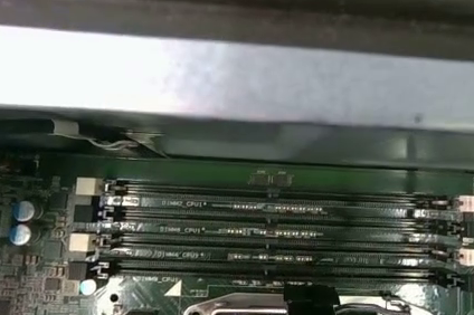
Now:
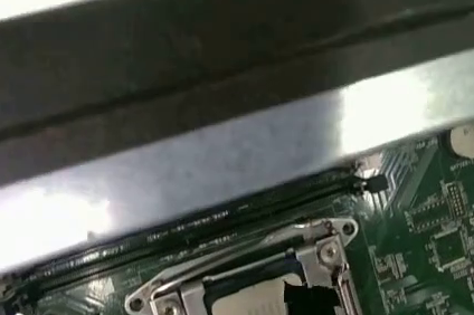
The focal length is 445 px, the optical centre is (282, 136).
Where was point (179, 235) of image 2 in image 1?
[259, 263]
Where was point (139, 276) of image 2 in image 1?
[207, 289]
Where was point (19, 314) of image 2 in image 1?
[92, 280]
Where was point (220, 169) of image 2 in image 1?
out of view
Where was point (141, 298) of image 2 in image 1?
[201, 313]
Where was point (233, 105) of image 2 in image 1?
out of view
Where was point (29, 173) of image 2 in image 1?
[388, 52]
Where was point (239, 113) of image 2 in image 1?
out of view
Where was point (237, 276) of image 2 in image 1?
out of view
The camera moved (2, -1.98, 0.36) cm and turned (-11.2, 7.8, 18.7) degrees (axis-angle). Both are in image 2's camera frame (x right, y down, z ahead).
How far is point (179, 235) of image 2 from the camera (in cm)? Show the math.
Match in image 1: (259, 263)
Lens distortion: small
Without the rotation = (259, 263) rotated by (11.2, -7.8, -18.7) degrees = (228, 185)
Parallax in y = 185 - 235 = -50 px
Pixels from centre = 185 - 136 = 49 px
Depth = (focal length × move down - pixels from centre × move ahead) / parallax = (445 × (-1.98) - 49 × 0.36) / (-50) = (-881.1 - 17.64) / (-50) = -898.74 / (-50) = 18.0 cm
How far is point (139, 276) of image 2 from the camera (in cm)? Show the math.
Match in image 1: (207, 289)
Lens distortion: small
Without the rotation = (207, 289) rotated by (11.2, -7.8, -18.7) degrees = (188, 225)
Parallax in y = 225 - 276 = -51 px
Pixels from centre = 225 - 136 = 89 px
Depth = (focal length × move down - pixels from centre × move ahead) / parallax = (445 × (-1.98) - 89 × 0.36) / (-51) = (-881.1 - 32.04) / (-51) = -913.14 / (-51) = 17.9 cm
